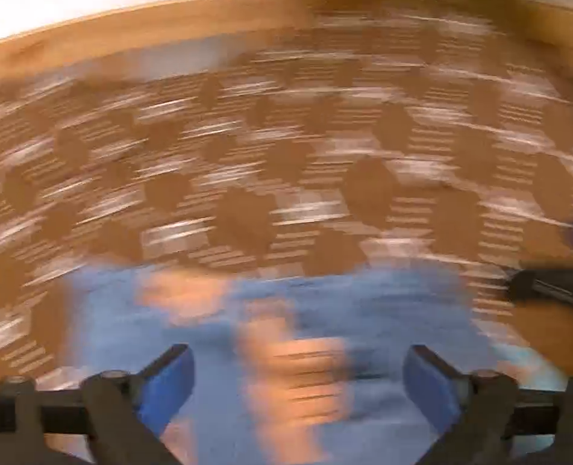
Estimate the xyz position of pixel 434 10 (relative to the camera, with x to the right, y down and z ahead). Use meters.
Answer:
(0.169, -0.257, 0.449)

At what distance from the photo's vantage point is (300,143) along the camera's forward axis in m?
0.39

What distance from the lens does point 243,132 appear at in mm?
423

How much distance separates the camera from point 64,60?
462mm

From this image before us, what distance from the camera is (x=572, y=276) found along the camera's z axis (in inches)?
5.61

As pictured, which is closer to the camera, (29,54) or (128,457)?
(128,457)

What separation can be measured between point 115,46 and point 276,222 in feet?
1.09

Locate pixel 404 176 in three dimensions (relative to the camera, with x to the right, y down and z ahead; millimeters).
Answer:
(92, -44, 340)

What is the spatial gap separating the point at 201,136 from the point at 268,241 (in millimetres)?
167

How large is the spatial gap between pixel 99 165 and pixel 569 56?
22.74 inches

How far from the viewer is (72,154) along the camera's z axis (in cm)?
41.1

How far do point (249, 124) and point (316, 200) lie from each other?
5.46 inches

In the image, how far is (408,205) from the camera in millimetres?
330

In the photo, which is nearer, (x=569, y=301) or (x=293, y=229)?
(x=569, y=301)

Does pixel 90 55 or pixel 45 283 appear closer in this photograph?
pixel 45 283

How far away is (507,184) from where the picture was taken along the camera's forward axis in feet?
1.08

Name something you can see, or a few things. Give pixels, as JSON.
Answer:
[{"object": "pants", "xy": [295, 338]}]

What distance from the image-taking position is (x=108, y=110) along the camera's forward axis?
0.47m
